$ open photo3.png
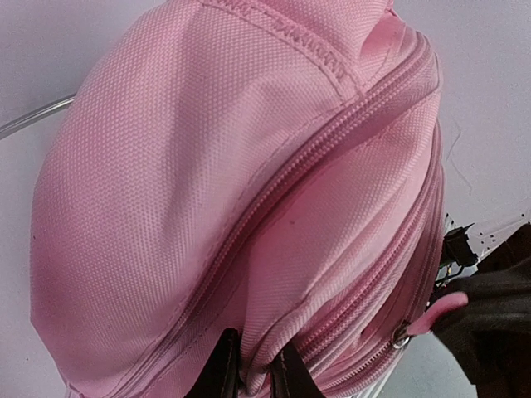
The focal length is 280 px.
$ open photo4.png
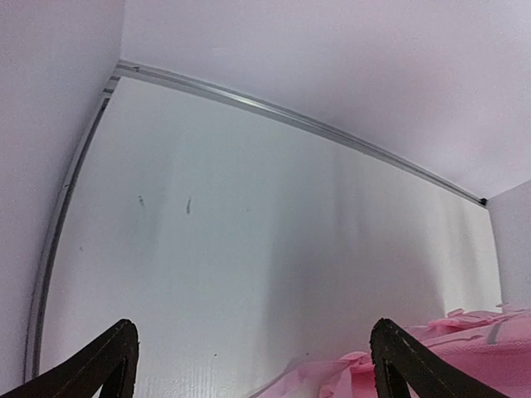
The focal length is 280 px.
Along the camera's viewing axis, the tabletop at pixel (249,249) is 37.4 cm out.
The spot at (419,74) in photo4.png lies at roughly 40.2 cm from the camera.
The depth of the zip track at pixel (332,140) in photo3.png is 7.9 cm.
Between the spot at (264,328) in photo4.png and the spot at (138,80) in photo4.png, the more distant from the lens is the spot at (138,80) in photo4.png.
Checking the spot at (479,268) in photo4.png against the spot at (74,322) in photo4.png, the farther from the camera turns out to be the spot at (479,268) in photo4.png.
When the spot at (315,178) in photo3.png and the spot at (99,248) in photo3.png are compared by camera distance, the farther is the spot at (315,178) in photo3.png.
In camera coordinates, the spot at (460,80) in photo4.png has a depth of 38.8 cm.
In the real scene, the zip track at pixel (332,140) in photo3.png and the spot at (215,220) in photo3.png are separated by 4.0 cm, point to point.
